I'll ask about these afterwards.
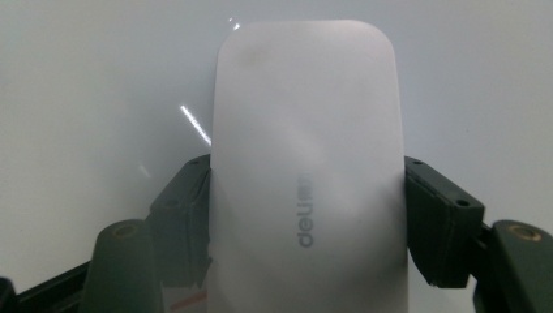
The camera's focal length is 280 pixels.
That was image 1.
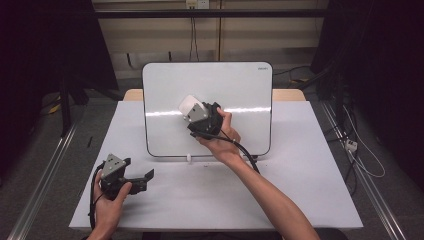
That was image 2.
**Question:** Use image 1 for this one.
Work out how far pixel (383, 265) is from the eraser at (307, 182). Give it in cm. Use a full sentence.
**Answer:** Going straight from pixel (383, 265) to the eraser at (307, 182) covers 3.3 centimetres.

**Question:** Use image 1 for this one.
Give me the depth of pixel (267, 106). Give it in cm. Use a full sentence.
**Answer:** Measured from the camera, pixel (267, 106) is 9.0 centimetres away.

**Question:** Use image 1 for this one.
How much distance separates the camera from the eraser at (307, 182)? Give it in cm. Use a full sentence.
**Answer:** The z-distance from the camera to the eraser at (307, 182) is 8.5 centimetres.

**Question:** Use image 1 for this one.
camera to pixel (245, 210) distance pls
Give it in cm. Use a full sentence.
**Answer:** Pixel (245, 210) lies at roughly 8.5 centimetres from the camera.

